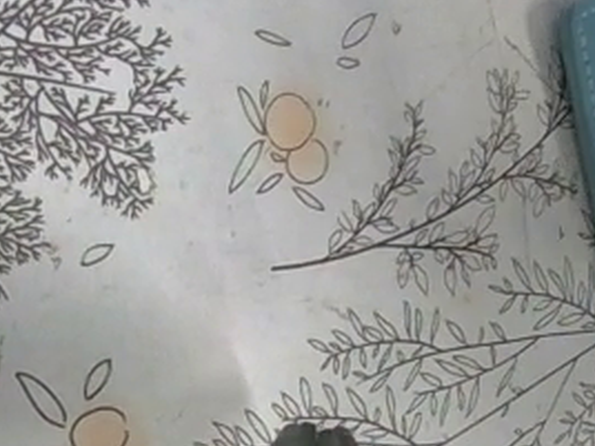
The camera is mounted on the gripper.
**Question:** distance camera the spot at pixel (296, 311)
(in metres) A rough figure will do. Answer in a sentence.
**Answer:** The distance between the lens and the spot at pixel (296, 311) is 0.17 metres.

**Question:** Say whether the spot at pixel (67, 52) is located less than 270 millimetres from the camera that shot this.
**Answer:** yes

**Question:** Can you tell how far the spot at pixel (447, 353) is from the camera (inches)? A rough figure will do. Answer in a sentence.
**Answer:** The estimated depth of the spot at pixel (447, 353) from the camera is 7 inches.

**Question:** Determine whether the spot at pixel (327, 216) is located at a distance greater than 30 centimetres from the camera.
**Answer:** no

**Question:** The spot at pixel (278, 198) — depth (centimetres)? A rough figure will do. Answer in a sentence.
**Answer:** From the viewpoint of this photo, the spot at pixel (278, 198) is 17 centimetres away.

